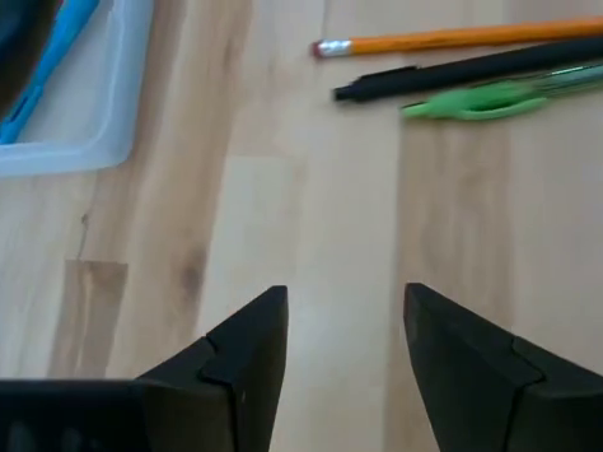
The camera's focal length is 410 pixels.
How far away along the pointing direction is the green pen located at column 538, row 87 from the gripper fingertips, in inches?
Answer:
about 3.7 inches
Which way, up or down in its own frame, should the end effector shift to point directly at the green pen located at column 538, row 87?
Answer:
up
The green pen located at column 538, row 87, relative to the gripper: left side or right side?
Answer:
right
